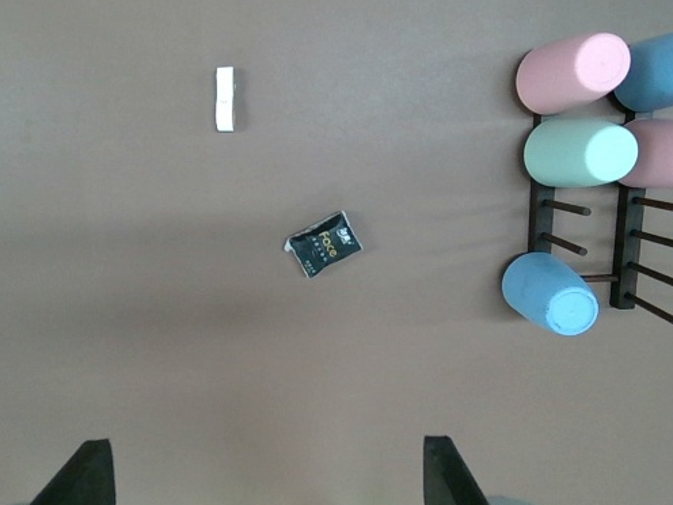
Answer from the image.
how about point (113, 422), is it farther than 0.4m from the camera
(yes/no)
Answer: yes
What's the camera's distance to point (528, 200)? (in m)
Answer: 0.639m
Please report the distance between the lens and point (33, 42). (in m)
Answer: 0.584m
Compute the depth of point (78, 361) in camera coordinates. (in m)
Answer: 0.665m
How far back from the lens is point (517, 117)? (in m)
Answer: 0.618m
